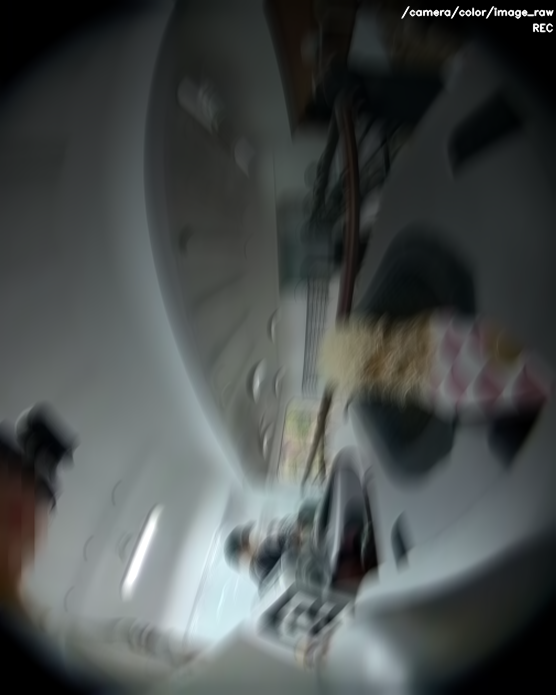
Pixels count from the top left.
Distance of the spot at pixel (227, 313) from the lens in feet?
16.7

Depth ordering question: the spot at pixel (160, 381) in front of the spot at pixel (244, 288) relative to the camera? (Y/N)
Y

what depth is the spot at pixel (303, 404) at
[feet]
24.8

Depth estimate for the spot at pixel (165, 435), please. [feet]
7.8

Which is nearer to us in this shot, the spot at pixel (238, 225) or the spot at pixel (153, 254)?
spot at pixel (153, 254)

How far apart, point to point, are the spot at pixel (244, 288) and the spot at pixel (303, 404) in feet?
19.0

